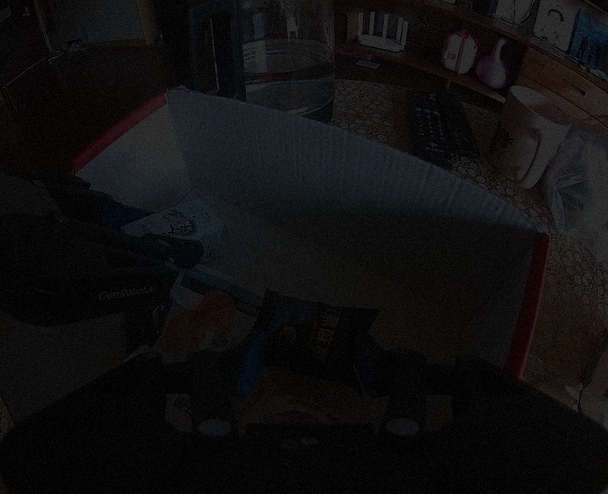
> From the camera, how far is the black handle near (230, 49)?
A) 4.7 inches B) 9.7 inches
B
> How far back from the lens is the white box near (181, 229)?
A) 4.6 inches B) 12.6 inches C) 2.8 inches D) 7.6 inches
D
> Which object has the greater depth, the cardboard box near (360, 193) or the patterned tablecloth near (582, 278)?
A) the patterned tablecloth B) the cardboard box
A
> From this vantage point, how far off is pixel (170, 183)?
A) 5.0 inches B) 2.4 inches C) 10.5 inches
C
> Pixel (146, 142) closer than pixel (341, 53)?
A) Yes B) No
A
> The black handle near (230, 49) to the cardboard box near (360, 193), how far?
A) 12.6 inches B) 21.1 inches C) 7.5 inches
C
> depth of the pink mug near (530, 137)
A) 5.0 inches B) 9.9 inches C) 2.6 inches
B
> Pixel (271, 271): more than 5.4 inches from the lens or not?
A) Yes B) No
A
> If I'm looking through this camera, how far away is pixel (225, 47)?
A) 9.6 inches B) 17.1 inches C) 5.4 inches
A
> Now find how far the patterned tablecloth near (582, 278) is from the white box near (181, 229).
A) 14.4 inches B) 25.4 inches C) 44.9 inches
A
